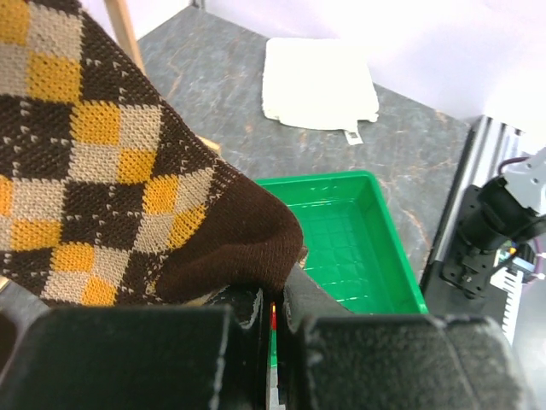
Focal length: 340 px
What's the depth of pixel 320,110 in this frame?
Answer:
24.2in
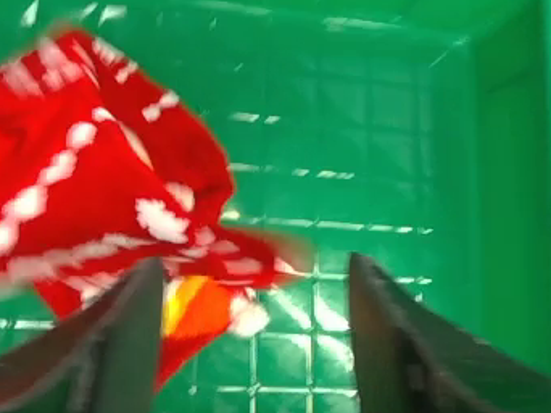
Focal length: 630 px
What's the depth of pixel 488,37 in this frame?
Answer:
13.0in
